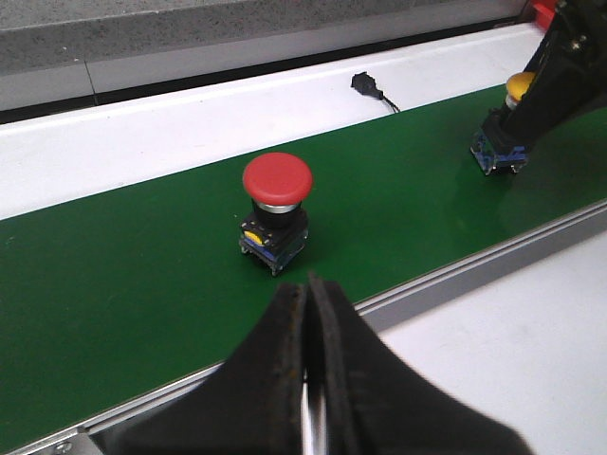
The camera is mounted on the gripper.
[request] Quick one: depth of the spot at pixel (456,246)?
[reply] 323 mm
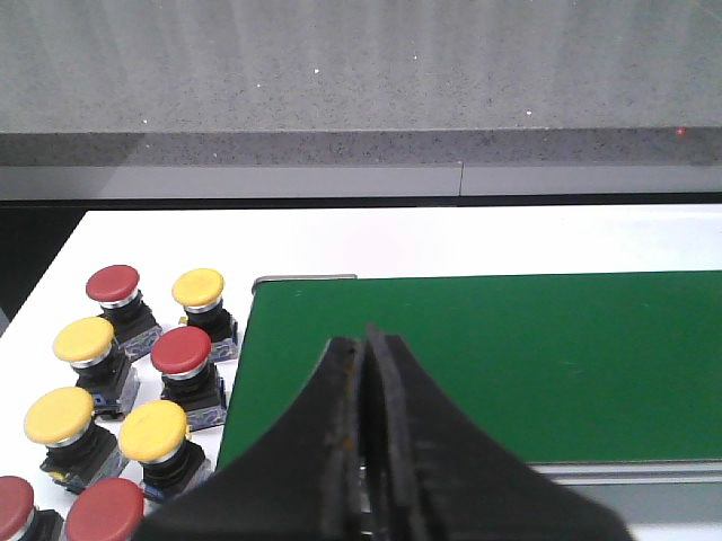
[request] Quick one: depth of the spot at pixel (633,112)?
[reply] 547 mm
